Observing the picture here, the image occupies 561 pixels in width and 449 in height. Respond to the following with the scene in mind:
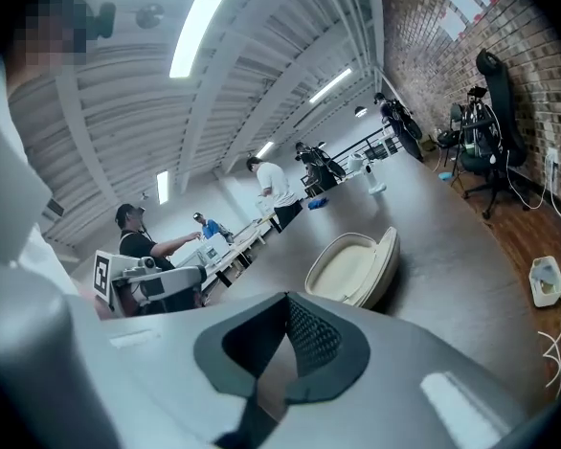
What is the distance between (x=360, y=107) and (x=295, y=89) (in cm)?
241.5

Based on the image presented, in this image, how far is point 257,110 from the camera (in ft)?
9.434

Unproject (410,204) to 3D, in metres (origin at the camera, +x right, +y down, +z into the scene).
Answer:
(0.336, -0.051, 0.295)

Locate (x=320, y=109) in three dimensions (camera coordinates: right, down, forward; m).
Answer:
(1.302, -3.876, 3.995)

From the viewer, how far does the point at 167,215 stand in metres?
3.476

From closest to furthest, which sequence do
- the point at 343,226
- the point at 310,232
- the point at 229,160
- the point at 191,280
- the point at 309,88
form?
the point at 191,280, the point at 343,226, the point at 310,232, the point at 309,88, the point at 229,160

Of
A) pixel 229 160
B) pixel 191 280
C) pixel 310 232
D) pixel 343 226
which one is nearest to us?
pixel 191 280

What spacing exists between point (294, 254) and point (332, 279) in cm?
26.6

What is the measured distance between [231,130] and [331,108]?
138.61 inches

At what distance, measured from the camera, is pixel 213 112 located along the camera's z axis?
225.4cm

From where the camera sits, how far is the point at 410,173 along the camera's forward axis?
0.415m

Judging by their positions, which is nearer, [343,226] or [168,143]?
[343,226]

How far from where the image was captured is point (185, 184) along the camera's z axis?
3526mm

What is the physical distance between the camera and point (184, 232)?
3674mm

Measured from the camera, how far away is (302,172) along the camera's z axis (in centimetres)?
494.8

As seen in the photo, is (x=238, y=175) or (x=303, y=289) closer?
(x=303, y=289)

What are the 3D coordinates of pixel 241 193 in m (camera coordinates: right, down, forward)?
(-1.333, -1.047, 4.833)

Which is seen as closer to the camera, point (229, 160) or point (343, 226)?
point (343, 226)

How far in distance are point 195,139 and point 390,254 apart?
317.2 centimetres

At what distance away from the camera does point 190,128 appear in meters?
2.115

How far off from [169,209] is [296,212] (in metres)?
3.708

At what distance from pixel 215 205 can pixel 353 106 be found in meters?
5.685

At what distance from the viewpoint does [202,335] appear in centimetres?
4.5
